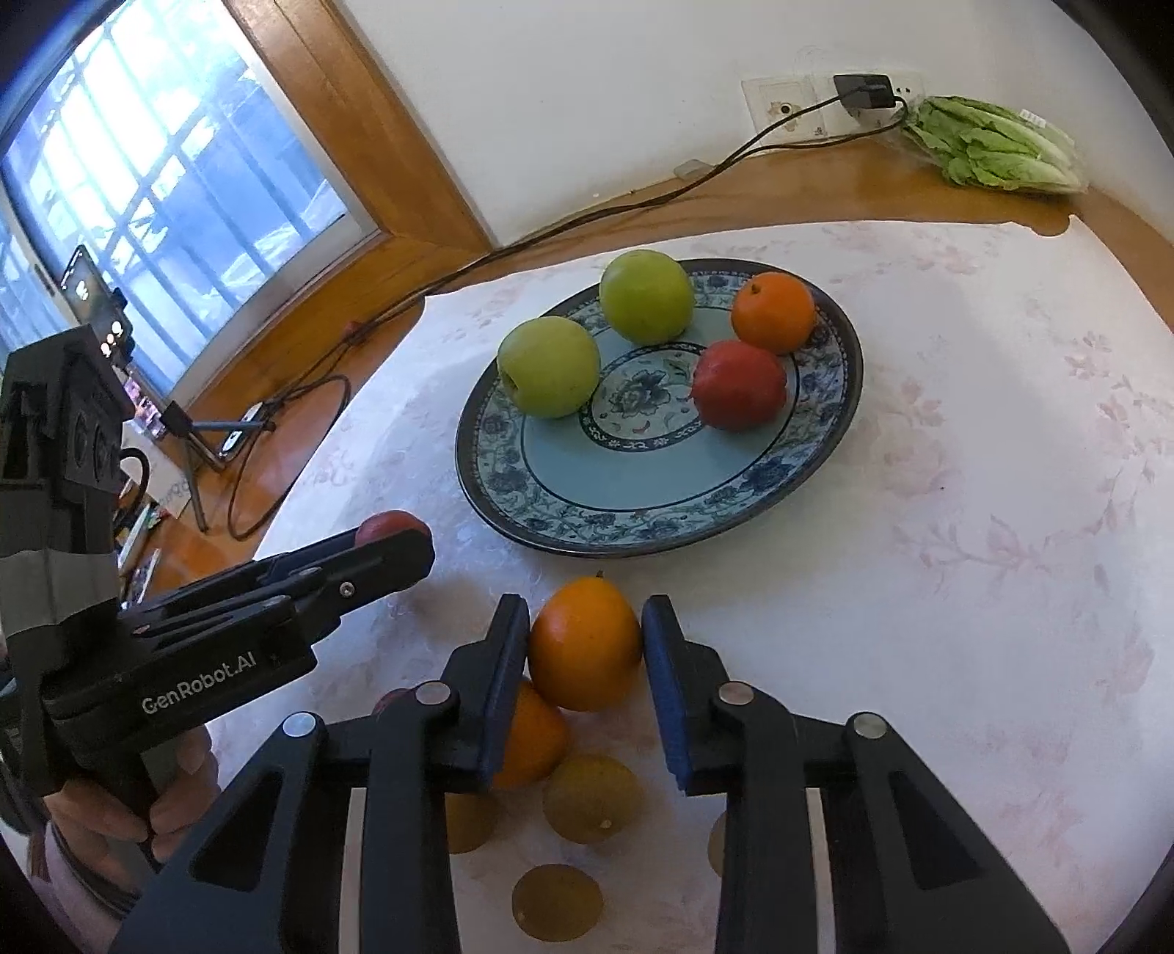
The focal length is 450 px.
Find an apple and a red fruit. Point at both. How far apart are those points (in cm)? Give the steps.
Apple: pixel (548, 362), depth ≈ 17.5 cm
Red fruit: pixel (739, 382), depth ≈ 13.9 cm
Offset across the image ≈ 6.7 cm
Depth offset = 17.5 − 13.9 = 3.6 cm
Distance = √(offset across the image² + depth offset²) = √(6.7² + 3.6²) = 7.6 cm
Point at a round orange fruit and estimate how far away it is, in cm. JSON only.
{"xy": [585, 637], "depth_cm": 10.4}
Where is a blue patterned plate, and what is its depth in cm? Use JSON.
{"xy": [629, 475], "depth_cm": 16.7}
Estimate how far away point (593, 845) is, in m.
0.10
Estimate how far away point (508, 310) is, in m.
0.32
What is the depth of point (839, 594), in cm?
11.5
